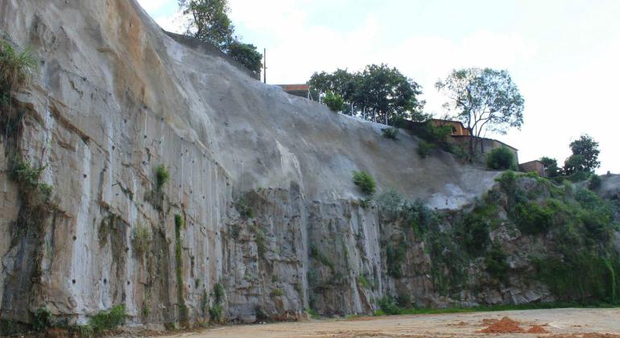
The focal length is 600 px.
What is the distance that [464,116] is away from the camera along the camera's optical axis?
56656 millimetres

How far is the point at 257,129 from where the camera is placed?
129 feet

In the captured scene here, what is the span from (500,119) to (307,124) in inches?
803

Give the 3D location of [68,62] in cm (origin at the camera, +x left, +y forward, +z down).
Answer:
(799, 2002, -353)

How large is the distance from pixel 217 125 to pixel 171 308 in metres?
16.7

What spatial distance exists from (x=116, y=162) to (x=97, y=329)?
18.6ft

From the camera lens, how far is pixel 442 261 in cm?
4391

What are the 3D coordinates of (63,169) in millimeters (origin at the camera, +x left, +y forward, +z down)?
(6967, 17062, 11)

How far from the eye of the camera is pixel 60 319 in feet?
51.6

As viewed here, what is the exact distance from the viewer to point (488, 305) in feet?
139

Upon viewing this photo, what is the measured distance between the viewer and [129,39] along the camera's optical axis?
2627 centimetres

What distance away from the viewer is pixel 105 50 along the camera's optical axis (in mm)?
23156

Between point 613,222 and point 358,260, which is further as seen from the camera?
point 613,222

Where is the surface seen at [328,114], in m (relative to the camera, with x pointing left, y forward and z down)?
(-1.48, 49.47, -4.45)

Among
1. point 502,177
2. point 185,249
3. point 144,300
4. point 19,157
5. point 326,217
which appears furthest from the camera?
point 502,177

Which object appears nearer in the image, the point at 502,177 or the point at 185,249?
the point at 185,249

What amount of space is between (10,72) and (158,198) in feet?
27.7

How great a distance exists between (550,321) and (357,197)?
58.2 feet

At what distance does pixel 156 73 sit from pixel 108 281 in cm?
1274

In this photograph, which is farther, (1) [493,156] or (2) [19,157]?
(1) [493,156]

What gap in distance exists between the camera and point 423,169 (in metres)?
51.6

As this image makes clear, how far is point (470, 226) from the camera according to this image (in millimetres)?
45625

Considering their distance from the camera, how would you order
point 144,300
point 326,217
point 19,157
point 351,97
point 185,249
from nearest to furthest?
1. point 19,157
2. point 144,300
3. point 185,249
4. point 326,217
5. point 351,97
